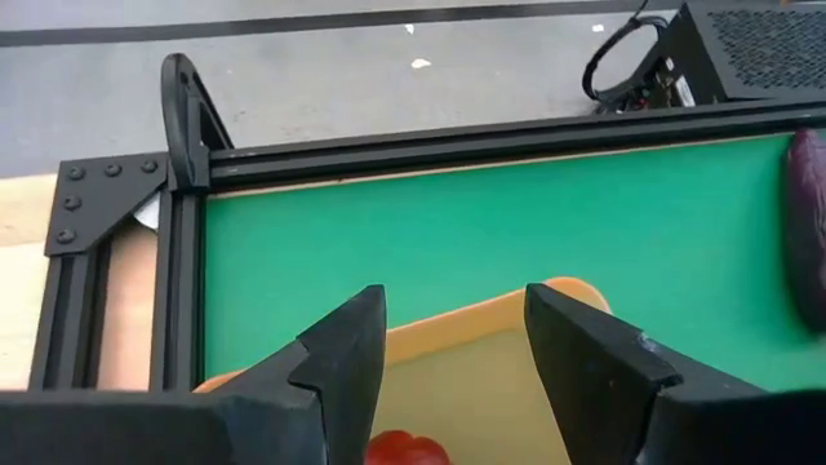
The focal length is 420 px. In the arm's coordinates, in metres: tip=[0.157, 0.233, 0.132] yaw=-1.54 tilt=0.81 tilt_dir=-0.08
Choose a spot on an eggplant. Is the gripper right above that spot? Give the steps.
Eggplant: pixel (804, 207)
Going straight down, the gripper lands at: (408, 378)
Gap right in the picture ≈ 0.259 m
Gap up in the picture ≈ 0.108 m
Picture right, in the arm's axes = (cos(yaw), sin(yaw)) = (cos(-1.54), sin(-1.54)) = (0.031, -1.000)
Picture up, in the arm's axes = (-sin(yaw), cos(yaw)) = (1.000, 0.031)
Move = gap right × picture right + gap up × picture up = 0.259 × (0.031, -1.000) + 0.108 × (1.000, 0.031) = (0.116, -0.256) m
New position = tip + move = (0.157, 0.233) + (0.116, -0.256) = (0.273, -0.023) m
Distance to move = √(0.116² + (-0.256)²) = 0.281 m
Lined up (within 0.02 m)? 0.281 ≥ 0.02, so no
